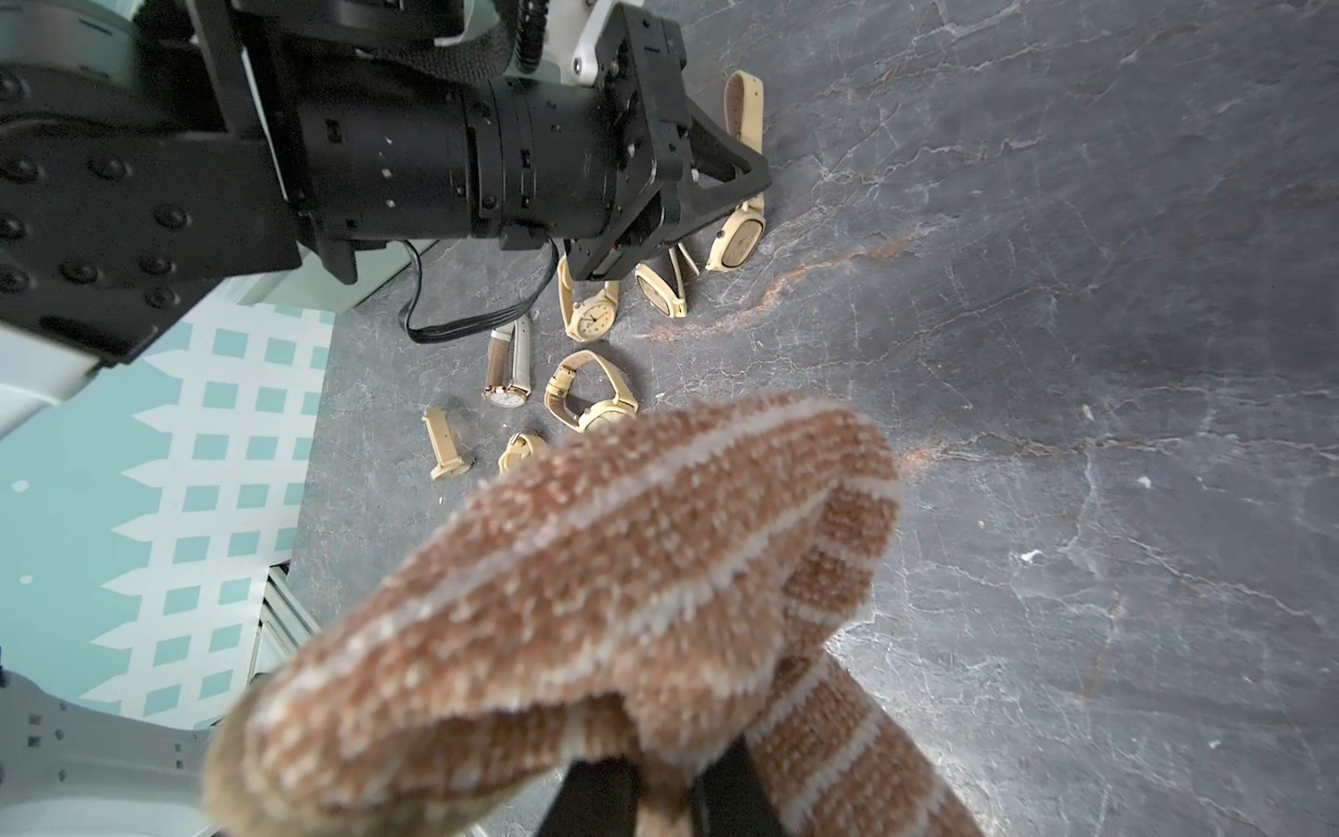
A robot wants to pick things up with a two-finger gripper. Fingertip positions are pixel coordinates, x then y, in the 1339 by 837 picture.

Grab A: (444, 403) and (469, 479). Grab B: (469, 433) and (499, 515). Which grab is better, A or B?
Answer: A

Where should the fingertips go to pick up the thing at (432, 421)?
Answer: [[451, 398], [464, 485]]

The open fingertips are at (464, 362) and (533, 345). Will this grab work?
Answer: No

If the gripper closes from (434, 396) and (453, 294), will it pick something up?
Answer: No

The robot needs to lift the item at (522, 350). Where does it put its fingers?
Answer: [[485, 410], [504, 300]]

